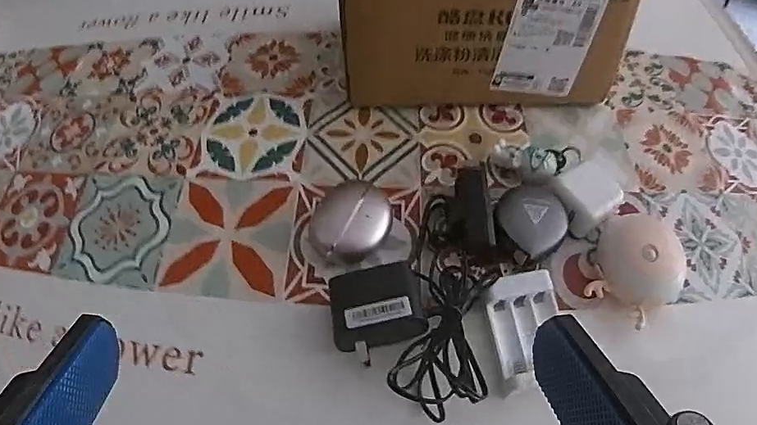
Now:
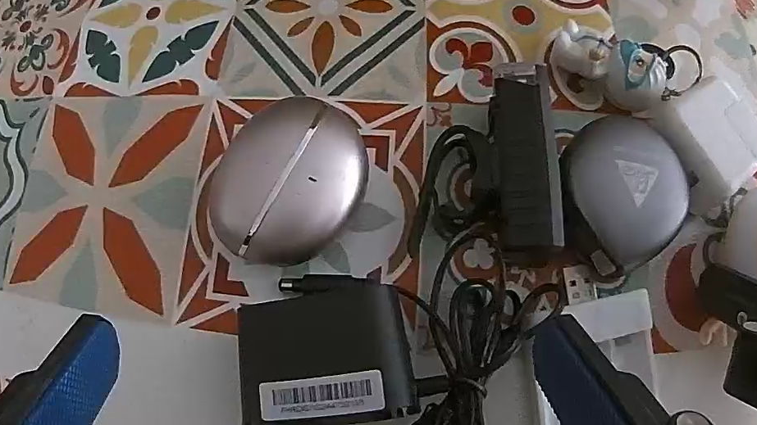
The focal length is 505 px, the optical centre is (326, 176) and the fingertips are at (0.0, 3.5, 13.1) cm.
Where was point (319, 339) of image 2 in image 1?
[375, 286]
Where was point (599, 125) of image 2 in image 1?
[516, 189]
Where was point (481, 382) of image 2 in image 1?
[459, 310]
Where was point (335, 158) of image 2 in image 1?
[376, 210]
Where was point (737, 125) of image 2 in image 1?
[599, 185]
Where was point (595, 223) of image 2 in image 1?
[514, 235]
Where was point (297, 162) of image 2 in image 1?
[357, 210]
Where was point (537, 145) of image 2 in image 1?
[482, 199]
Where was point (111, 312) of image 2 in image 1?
[239, 297]
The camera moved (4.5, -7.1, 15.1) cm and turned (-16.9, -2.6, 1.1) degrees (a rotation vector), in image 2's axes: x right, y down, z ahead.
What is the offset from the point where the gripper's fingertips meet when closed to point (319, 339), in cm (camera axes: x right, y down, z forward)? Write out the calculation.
Same point in image 1: (375, 286)
Lens distortion: small
Corrected for the turn = (375, 286) rotated by (16.9, 2.6, -1.1) degrees = (398, 134)
Parallax in y = 134 - 339 = -205 px
Pixels from centre = 134 - 176 = -42 px
Depth = (focal length · move down - pixels from centre · move ahead) / parallax = (505 · (-7.1) - (-42) · 15.1) / (-205) = (-3585.5 - (-634.2)) / (-205) = -2951.3 / (-205) = 14.4 cm
Right of the camera ≈ -0.2 cm
Down from the camera ≈ 4.8 cm
Offset = (right, down, depth) - fingertips = (-0.2, 4.8, 14.4) - (0.0, 3.5, 13.1) = (-0.2, 1.3, 1.3) cm
Between the fingers? maybe
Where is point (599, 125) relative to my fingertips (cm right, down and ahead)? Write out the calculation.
Same point in image 1: (516, 189)
Lens distortion: too large to triangulate
Depth by eye ≈ 16.3 cm
Right of the camera ≈ 9.9 cm
Down from the camera ≈ -1.8 cm
Offset = (right, down, depth) - fingertips = (9.9, -1.8, 16.3) - (0.0, 3.5, 13.1) = (9.9, -5.3, 3.2) cm
Between the fingers? no
